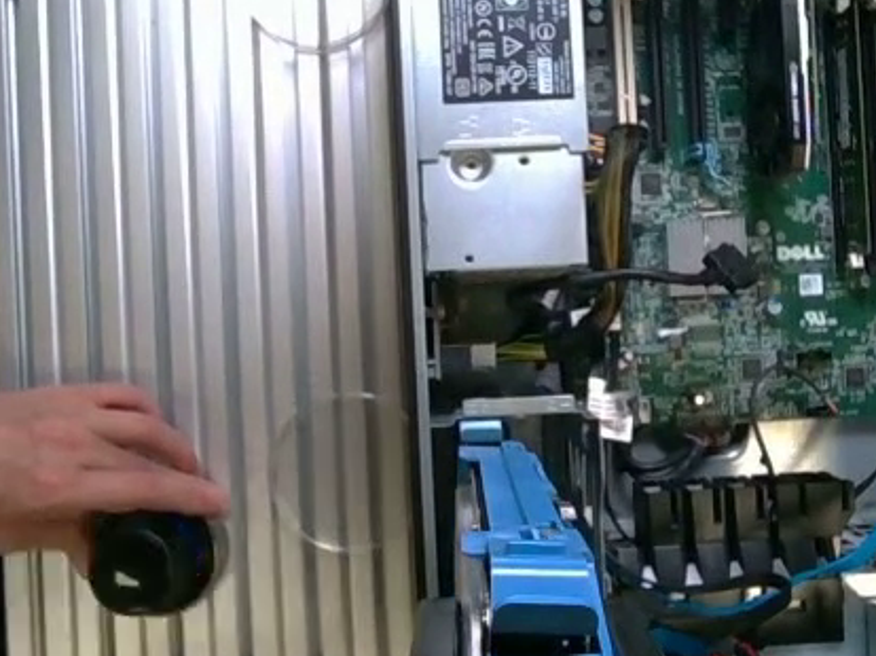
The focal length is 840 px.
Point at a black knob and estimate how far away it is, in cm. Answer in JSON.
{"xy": [151, 561], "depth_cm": 43.8}
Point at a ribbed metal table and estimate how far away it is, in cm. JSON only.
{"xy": [214, 176], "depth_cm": 49.2}
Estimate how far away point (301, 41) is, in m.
0.492
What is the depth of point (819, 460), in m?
0.480
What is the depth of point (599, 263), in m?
0.393
